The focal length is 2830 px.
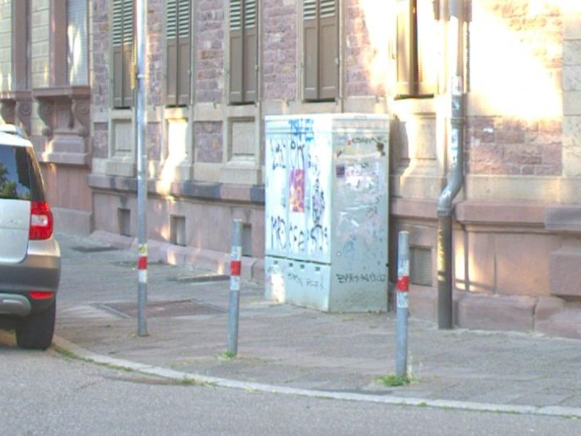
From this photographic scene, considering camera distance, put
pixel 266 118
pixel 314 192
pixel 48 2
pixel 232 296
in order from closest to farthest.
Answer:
1. pixel 232 296
2. pixel 314 192
3. pixel 266 118
4. pixel 48 2

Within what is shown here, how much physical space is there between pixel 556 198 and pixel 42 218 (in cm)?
380

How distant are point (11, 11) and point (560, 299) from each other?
23863 mm

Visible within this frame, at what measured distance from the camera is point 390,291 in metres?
22.0

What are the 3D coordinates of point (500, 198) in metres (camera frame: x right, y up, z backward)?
(1.59, 0.14, -21.41)

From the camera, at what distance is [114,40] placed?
1390 inches

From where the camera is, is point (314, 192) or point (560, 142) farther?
point (314, 192)

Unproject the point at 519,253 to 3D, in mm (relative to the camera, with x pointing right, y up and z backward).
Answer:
(1728, -271, -21308)

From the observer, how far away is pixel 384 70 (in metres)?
24.2

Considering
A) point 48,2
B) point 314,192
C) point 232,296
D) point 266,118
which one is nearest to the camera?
point 232,296

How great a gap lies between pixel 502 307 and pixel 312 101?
4.37 metres

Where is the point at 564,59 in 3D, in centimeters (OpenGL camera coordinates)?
(204, 117, -2094)

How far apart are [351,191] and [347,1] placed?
9.26ft

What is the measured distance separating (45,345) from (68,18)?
21.3 m

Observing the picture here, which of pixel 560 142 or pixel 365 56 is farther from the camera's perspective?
pixel 365 56

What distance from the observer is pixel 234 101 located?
97.0ft

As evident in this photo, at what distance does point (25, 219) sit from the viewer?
2056cm

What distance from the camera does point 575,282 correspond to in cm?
2085

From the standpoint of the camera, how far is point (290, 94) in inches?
1078

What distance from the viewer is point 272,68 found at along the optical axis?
28.4 meters

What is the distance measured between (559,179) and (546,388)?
200 inches

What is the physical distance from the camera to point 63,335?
730 inches
